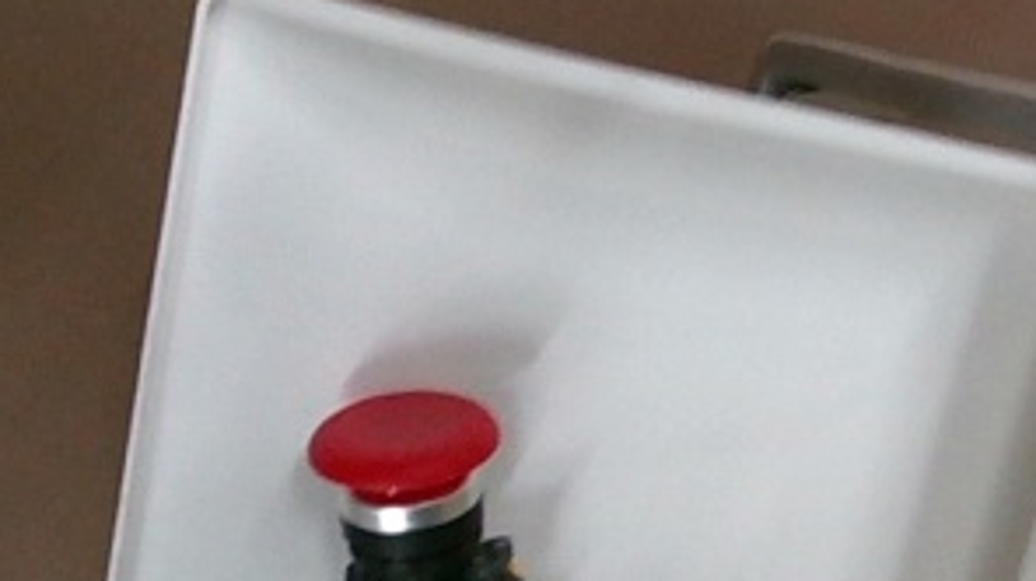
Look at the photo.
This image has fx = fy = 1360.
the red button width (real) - 3.8 cm
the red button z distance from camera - 26.9 cm
